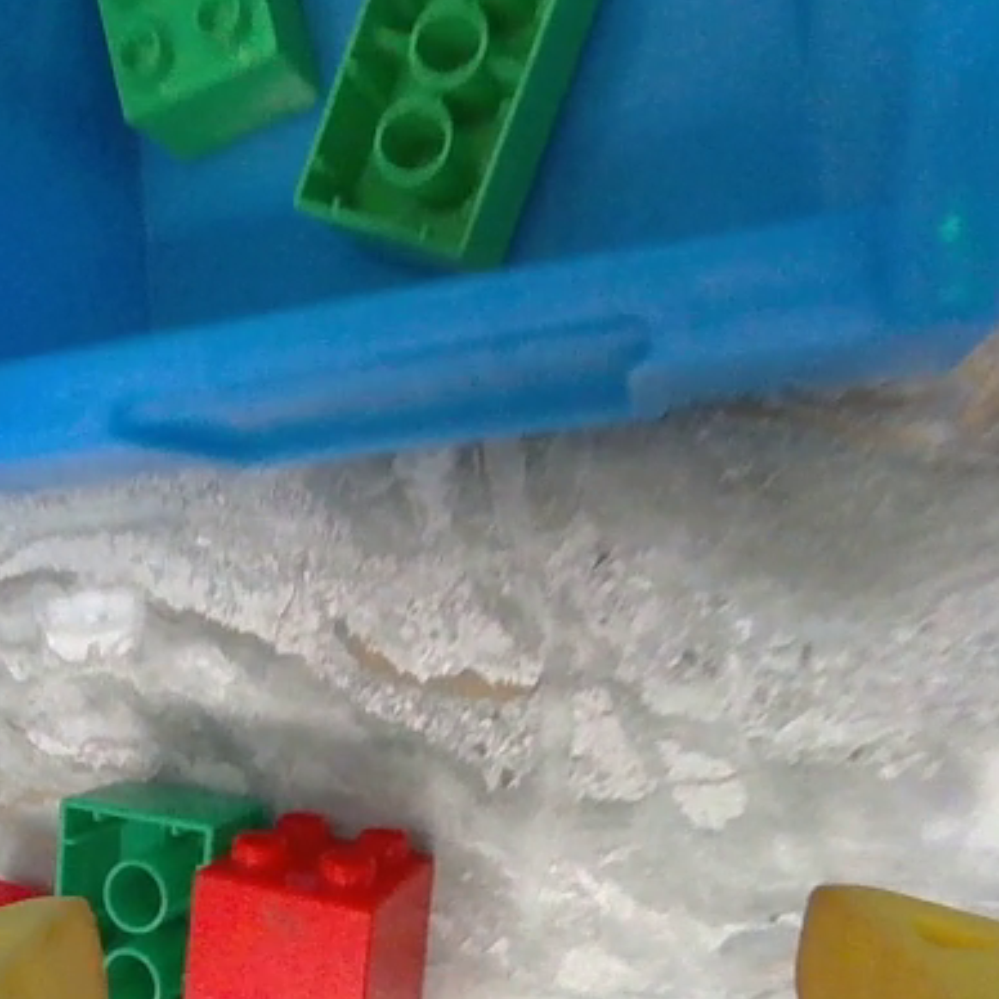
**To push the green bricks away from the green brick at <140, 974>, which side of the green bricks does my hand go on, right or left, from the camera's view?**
Left

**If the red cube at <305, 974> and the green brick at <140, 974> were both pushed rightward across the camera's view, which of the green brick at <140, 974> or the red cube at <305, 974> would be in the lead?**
The red cube

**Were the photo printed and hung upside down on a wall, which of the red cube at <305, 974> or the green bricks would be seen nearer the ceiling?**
The red cube

